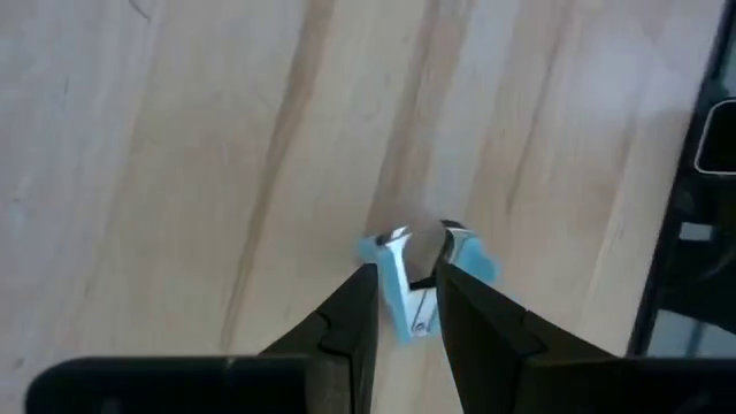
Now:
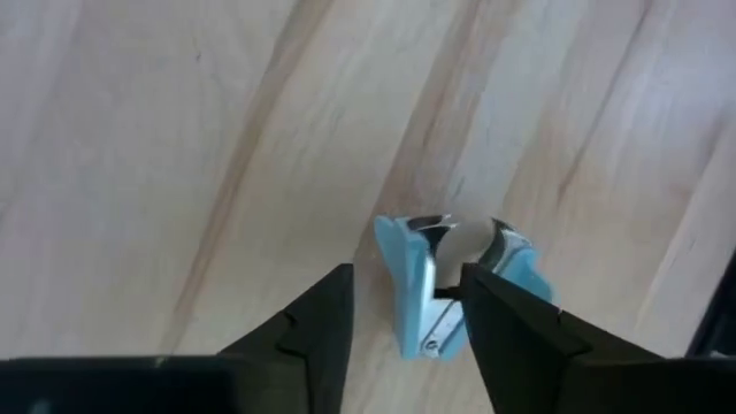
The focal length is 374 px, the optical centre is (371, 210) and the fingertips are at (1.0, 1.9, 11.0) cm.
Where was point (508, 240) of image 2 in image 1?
[456, 234]
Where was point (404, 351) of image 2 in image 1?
[398, 334]
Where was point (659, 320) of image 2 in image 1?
[605, 296]
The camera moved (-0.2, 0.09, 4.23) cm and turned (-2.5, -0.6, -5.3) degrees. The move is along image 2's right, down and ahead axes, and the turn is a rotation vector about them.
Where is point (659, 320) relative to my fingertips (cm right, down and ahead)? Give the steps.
Same point in image 1: (605, 296)
Lens distortion: small
Without the rotation = (605, 296) rotated by (2.5, 0.6, 5.3) degrees = (600, 301)
Parallax in x = 600 − 659 = -59 px
Pixels from centre = 600 − 371 = 229 px
Depth = (focal length × move right − pixels from centre × move ahead) ÷ parallax = (374 × (-0.2) − 229 × 4.23) ÷ (-59) = (-74.8 − 968.67) ÷ (-59) = -1043.47 ÷ (-59) = 17.7 cm
Right of the camera ≈ 13.9 cm
Down from the camera ≈ 5.2 cm
Offset = (right, down, depth) − fingertips = (13.9, 5.2, 17.7) − (1.0, 1.9, 11.0) = (12.9, 3.3, 6.7) cm
Would the fingertips close on that exact spot? no
